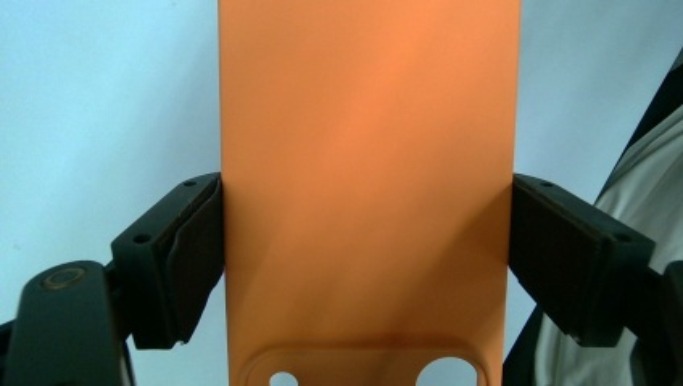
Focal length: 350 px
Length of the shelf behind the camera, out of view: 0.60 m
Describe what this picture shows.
A black two-fingered gripper holds a flat orange object with rounded holes near its bottom end, above a pale surface.

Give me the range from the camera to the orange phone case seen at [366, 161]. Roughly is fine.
82 millimeters

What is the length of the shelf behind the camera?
The shelf behind the camera is 0.60 m long.

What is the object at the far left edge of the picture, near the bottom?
A black gripper finger

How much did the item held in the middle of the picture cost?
Can't tell from the photo.

